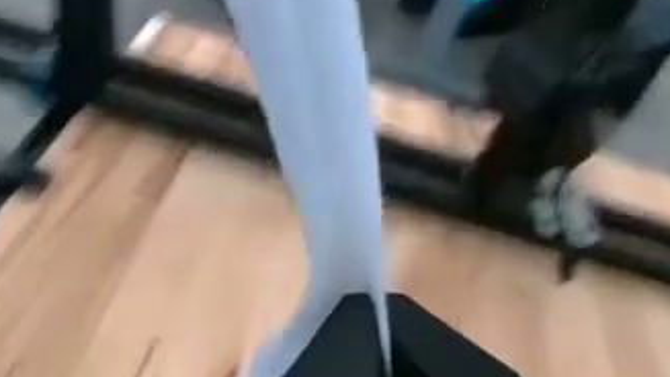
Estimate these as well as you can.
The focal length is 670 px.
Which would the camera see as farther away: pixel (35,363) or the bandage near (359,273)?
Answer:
pixel (35,363)
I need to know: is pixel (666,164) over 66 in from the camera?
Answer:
Yep
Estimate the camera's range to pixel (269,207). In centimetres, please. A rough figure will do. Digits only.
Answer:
51
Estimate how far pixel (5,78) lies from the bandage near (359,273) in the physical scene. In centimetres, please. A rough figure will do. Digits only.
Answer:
51
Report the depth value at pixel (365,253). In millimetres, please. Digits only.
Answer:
110
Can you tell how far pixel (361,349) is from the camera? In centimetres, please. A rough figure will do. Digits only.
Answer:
8
